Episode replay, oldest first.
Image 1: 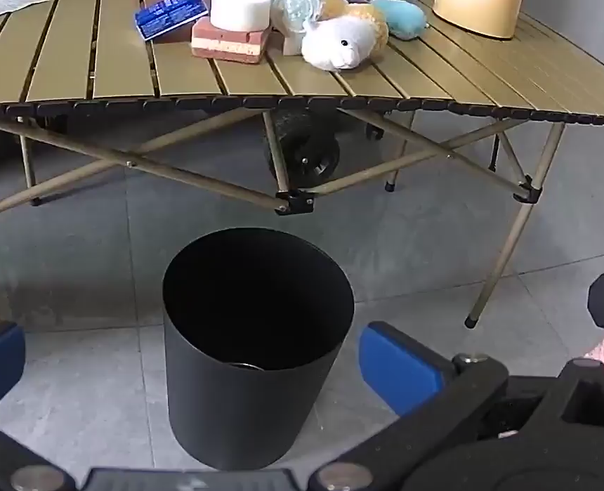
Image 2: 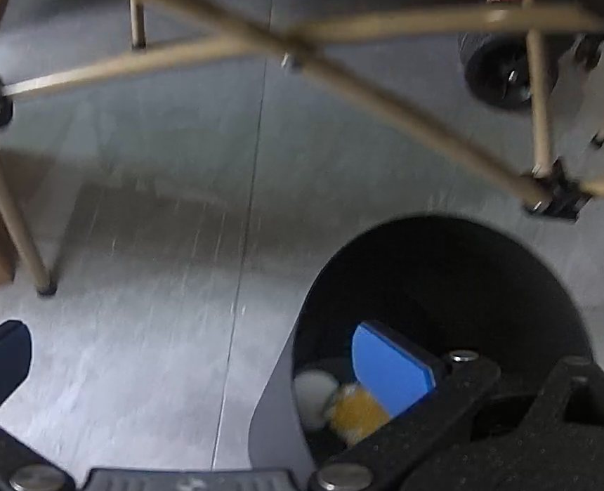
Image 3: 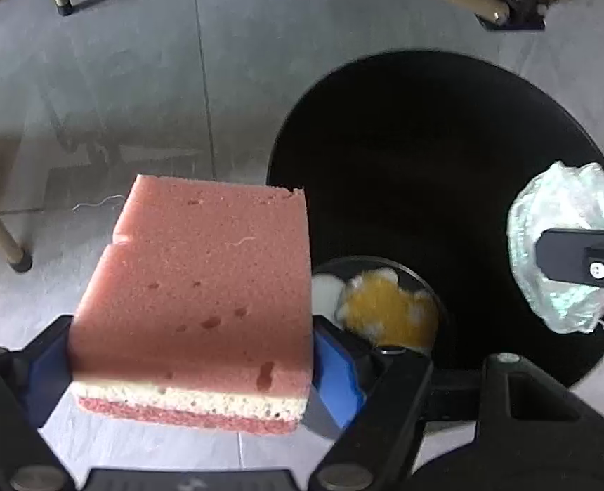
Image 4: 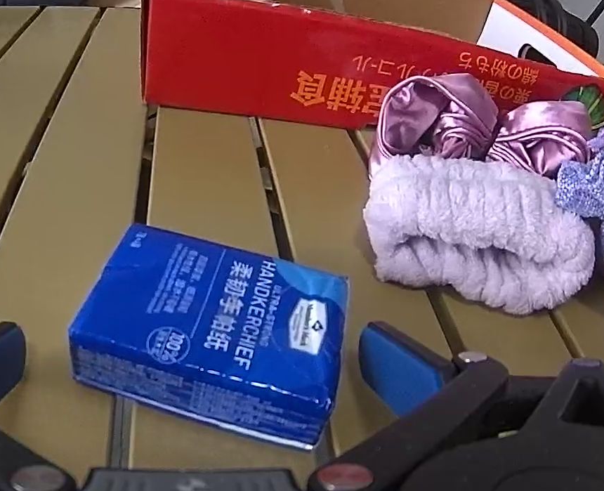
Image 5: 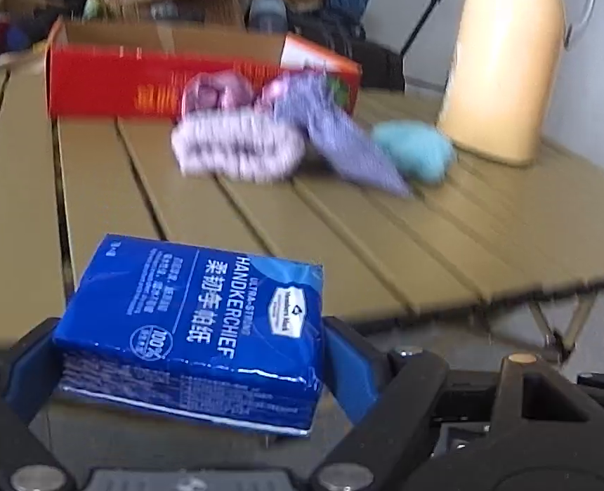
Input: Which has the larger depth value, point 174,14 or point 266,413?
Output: Point 174,14.
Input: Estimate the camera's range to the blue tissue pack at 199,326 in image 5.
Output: 5.1 inches.
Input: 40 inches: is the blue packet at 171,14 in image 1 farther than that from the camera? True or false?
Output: False.
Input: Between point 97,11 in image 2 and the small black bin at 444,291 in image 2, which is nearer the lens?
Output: The small black bin at 444,291 in image 2.
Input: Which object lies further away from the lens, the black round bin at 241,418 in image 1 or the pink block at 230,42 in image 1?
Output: The black round bin.
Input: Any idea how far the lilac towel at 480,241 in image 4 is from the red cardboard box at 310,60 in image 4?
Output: 5.7 inches.
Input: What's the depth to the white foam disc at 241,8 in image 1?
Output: 18.4 inches.
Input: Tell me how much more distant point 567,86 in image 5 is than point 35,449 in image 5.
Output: 88.6 inches.
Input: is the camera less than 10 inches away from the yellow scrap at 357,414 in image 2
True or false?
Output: False.
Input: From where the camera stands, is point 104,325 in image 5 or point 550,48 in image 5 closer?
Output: Point 104,325 in image 5.
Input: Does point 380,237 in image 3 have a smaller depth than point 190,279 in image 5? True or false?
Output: False.
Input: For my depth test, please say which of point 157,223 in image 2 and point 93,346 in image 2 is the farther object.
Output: Point 157,223 in image 2.
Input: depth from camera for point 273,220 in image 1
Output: 43.7 inches.
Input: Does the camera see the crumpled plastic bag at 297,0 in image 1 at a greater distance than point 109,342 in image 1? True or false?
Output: False.
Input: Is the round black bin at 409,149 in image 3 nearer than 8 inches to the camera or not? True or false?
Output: False.
